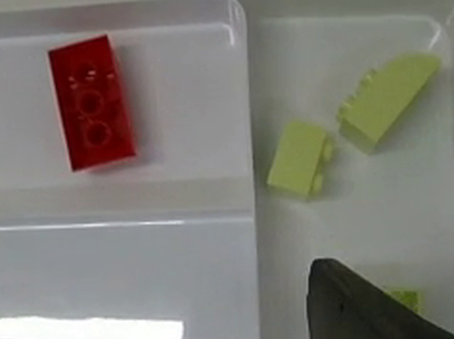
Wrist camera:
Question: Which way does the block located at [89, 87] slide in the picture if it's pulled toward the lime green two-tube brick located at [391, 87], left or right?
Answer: right

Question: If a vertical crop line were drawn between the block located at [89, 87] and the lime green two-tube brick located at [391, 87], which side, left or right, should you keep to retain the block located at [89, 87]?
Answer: left

